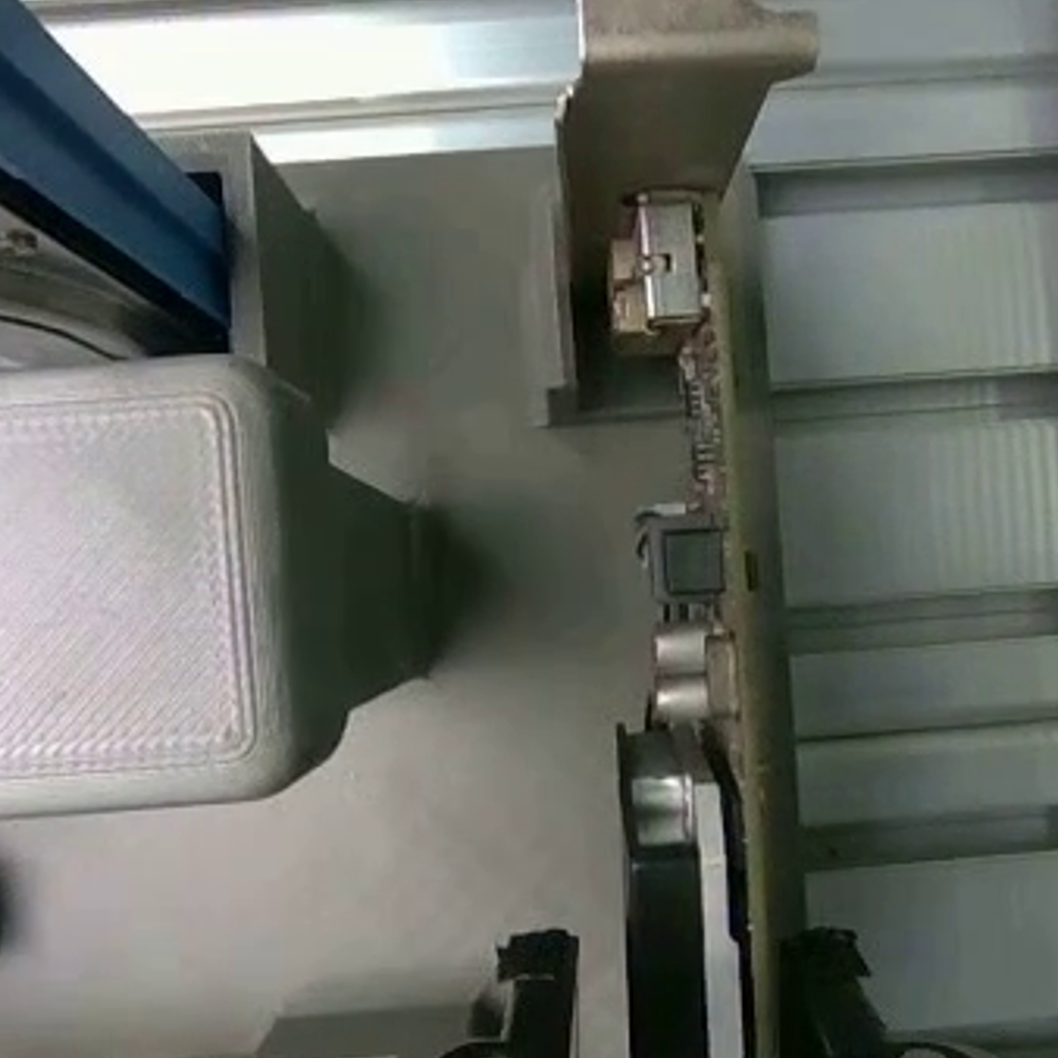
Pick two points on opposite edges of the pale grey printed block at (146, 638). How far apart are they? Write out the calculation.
True size ≈ 2.8 cm
Opposite edges: (125, 363), (160, 806)
Size in the image = √((160 − 125)² + (806 − 363)²) = 444 px
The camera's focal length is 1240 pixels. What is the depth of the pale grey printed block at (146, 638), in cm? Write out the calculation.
Distance = focal length × true size ÷ size in the image = 1240 × 2.8 ÷ 444 = 7.8 cm
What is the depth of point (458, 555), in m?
0.219
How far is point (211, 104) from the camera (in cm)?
22.1
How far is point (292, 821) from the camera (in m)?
0.218
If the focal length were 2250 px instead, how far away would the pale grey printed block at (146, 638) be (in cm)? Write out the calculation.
Distance = focal length × true size ÷ size in the image = 2250 × 2.8 ÷ 444 = 14.2 cm
